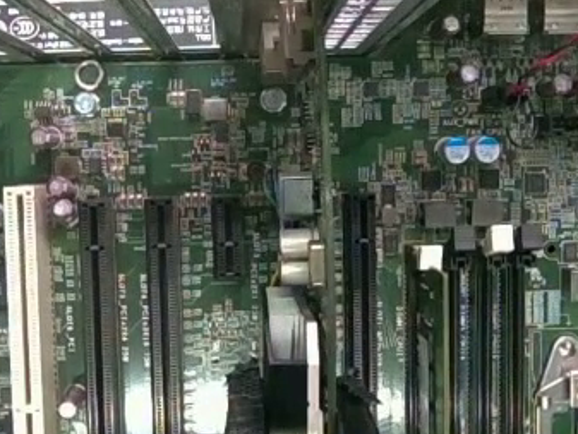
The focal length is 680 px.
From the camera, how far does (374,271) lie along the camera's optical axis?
0.702 feet

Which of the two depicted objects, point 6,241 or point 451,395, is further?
point 451,395

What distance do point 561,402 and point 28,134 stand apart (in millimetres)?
190

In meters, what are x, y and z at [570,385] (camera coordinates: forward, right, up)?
(0.223, 0.091, -0.054)

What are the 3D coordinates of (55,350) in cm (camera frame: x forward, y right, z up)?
(21.1, -7.3, -4.2)

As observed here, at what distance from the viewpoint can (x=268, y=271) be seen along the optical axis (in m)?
0.215

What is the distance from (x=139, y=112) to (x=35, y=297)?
0.213 feet

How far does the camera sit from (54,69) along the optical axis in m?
0.206

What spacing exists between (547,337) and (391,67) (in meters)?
0.100

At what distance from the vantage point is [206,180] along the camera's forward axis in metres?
0.212

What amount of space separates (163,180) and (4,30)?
6.7cm

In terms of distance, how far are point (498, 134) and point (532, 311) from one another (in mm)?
58

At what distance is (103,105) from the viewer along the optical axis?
0.208 metres

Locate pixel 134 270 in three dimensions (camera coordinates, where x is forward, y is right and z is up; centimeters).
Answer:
(21.2, -4.9, -1.7)

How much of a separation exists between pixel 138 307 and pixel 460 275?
0.102 meters

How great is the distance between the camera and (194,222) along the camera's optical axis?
212 millimetres

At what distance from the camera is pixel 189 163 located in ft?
0.692

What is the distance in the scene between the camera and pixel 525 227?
20.9 centimetres

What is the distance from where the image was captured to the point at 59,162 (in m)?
0.208
